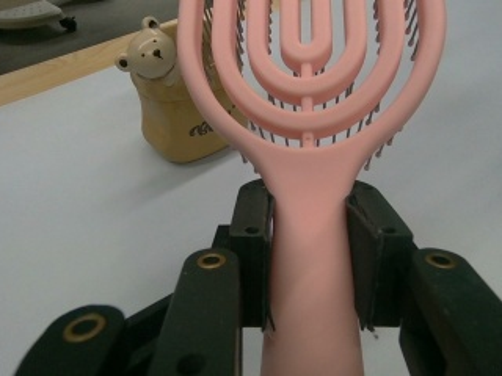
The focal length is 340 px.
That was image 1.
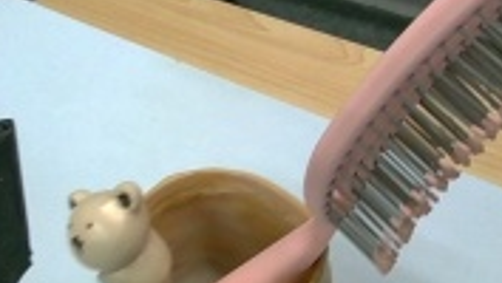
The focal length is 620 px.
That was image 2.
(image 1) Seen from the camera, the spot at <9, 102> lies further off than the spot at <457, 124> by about 3.4 in.
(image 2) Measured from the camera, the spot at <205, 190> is 9.4 in away.
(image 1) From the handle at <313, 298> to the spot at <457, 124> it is 10.9 in.
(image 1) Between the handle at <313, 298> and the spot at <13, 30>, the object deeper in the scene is the spot at <13, 30>.
